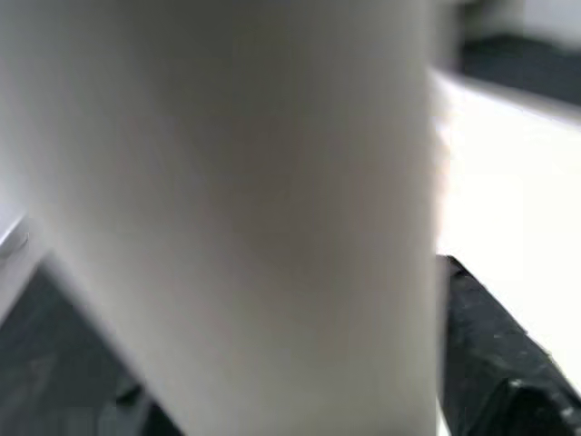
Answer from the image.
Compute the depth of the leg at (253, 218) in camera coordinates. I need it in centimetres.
4.6 cm

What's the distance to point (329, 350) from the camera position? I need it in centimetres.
5.8 cm

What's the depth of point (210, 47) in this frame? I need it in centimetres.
3.6 cm

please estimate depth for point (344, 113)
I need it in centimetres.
3.9 cm

